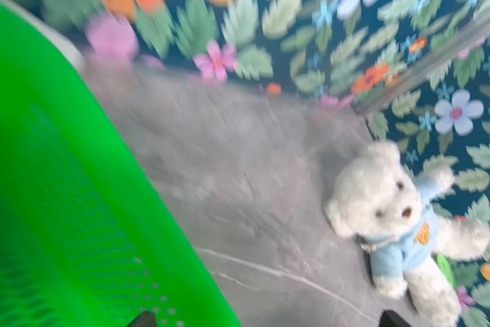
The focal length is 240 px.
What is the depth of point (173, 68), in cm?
29.2
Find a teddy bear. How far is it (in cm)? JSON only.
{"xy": [380, 207], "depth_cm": 33.4}
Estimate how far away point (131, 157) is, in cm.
11.6
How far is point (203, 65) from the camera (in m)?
0.326
